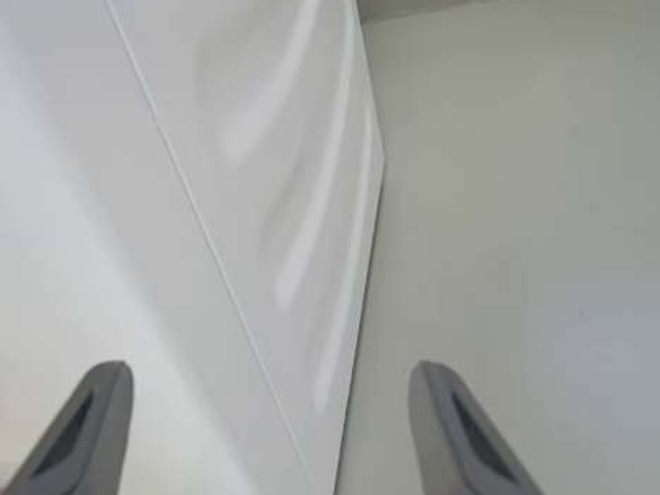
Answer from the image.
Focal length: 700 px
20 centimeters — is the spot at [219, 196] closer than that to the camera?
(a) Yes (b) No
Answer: (b) No
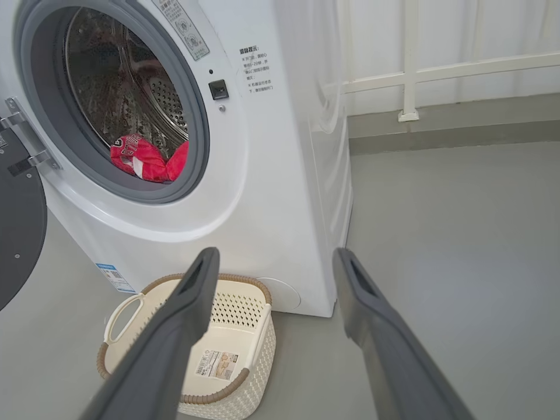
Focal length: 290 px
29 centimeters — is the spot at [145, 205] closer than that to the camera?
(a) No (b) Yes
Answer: (a) No
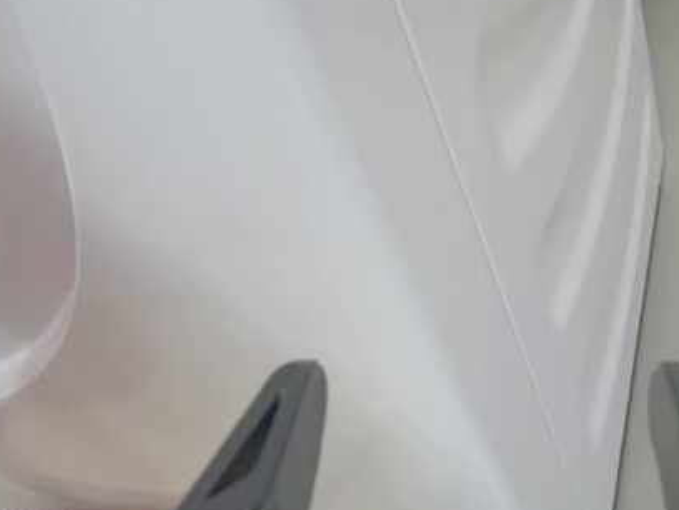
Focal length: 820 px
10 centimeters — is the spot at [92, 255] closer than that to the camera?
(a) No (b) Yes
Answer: (a) No
